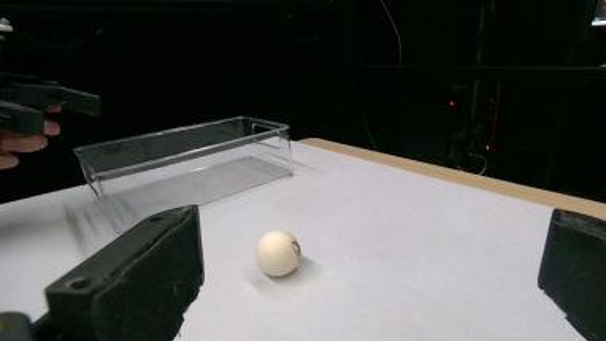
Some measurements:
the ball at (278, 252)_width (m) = 0.039
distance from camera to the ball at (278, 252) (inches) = 11.3
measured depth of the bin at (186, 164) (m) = 0.422
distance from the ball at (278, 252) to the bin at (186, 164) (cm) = 20.9
